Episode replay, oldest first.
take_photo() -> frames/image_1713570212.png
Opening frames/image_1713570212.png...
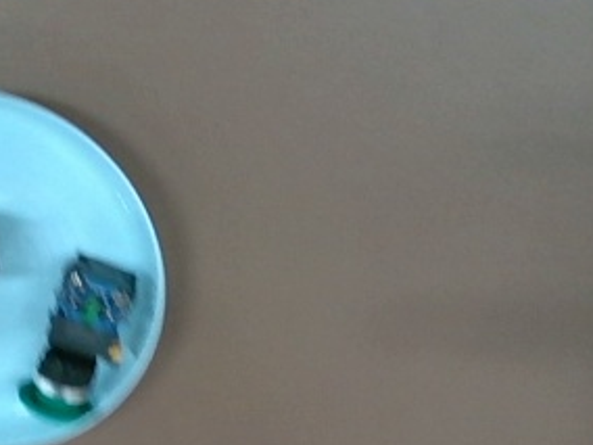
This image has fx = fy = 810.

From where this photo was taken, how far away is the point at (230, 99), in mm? 386 millimeters
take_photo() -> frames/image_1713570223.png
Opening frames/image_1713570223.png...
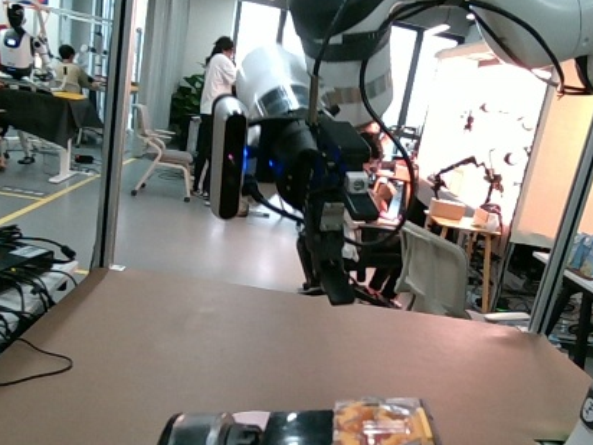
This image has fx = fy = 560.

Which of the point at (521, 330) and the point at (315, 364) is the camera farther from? the point at (521, 330)
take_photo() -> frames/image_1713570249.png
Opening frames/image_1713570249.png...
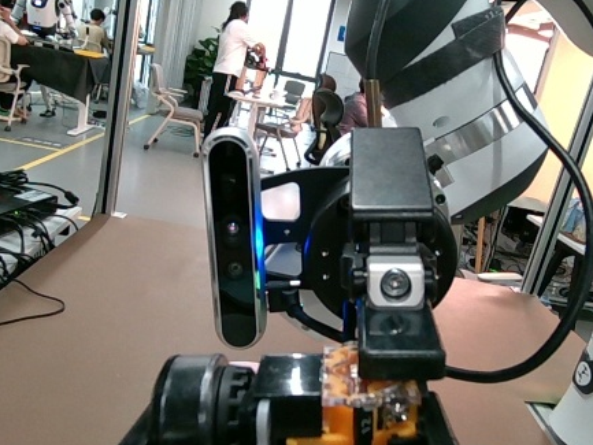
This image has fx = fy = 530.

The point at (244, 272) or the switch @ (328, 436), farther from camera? the point at (244, 272)
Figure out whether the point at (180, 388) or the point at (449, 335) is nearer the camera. the point at (180, 388)
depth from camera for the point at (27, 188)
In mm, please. 1364 millimeters
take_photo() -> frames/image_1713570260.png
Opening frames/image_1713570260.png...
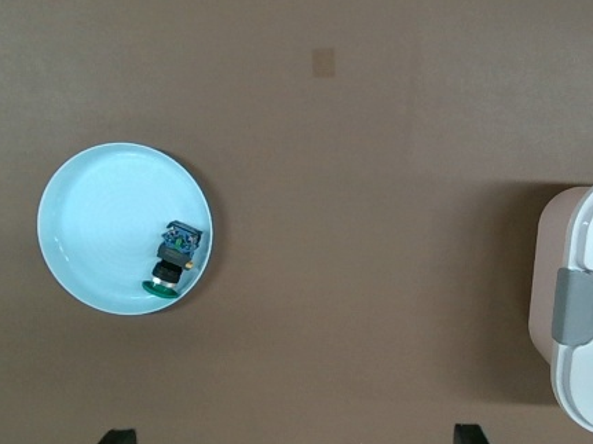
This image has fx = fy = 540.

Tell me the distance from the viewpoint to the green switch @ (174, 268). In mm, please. 573 millimeters
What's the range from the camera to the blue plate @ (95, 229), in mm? 595 millimeters
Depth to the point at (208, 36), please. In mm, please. 569 millimeters
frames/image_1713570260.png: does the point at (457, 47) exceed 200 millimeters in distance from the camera yes
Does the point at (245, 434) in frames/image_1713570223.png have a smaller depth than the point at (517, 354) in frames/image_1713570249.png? yes
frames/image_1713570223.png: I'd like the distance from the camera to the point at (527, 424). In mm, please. 1006 millimeters
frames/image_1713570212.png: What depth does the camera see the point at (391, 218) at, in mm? 409 millimeters
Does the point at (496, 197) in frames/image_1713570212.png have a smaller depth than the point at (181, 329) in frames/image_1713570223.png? yes
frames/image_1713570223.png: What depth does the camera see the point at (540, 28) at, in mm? 609 millimeters
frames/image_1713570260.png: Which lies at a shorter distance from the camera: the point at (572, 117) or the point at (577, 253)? the point at (577, 253)
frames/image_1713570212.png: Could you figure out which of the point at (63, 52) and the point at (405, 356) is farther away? the point at (405, 356)
